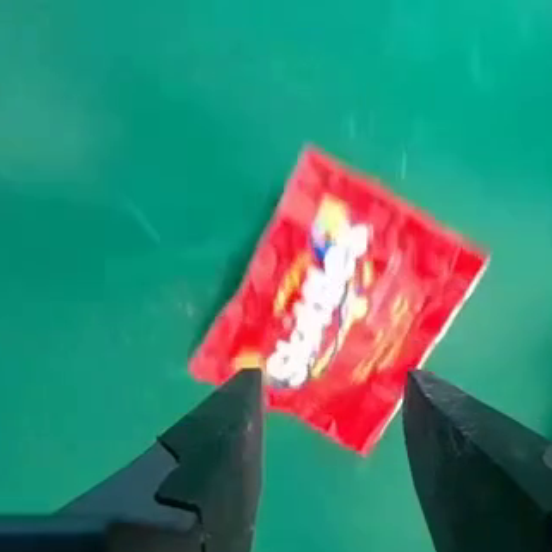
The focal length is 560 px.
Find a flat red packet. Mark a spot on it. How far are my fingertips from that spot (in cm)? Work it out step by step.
Where the fingertips would meet: at (347, 403), depth: about 10.9 cm
Flat red packet: at (336, 322), depth: about 19.2 cm
Forward = object depth - fingertip depth = 19.2 - 10.9 = 8.3 cm
Right of the fingertips: about 0.4 cm
Down from the fingertips: about -1.3 cm
Total distance = sqrt(forward^2 + right^2 + down^2) = sqrt(8.3^2 + 0.4^2 + (-1.3)^2) = 8.4 cm
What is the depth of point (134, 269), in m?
0.176
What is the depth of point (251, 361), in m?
0.191
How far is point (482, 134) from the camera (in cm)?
18.9
